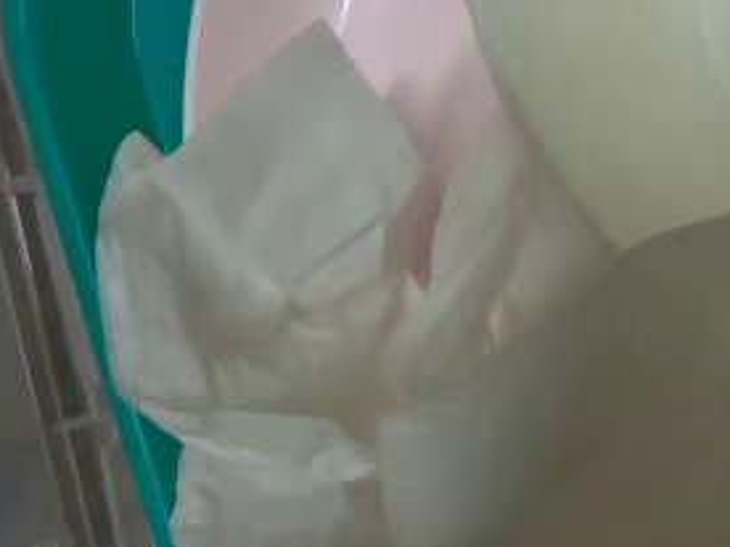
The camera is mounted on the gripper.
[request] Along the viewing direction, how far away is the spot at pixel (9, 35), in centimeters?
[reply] 16.1 centimeters.
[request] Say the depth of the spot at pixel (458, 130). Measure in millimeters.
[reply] 130 millimeters.
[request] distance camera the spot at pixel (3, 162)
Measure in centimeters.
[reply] 17.7 centimeters.
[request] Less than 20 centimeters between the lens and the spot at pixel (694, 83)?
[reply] Yes.
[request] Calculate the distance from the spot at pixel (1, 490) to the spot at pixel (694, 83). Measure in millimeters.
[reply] 158 millimeters.
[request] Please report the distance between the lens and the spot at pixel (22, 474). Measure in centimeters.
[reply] 18.4 centimeters.
